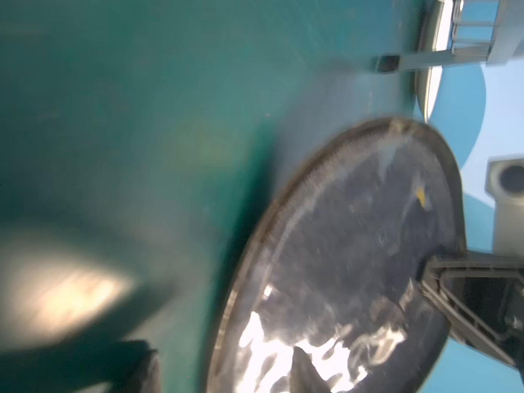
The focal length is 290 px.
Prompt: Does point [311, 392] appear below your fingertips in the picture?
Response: yes

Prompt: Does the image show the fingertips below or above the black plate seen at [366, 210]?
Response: below

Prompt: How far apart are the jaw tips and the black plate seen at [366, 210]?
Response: approx. 10.3 centimeters

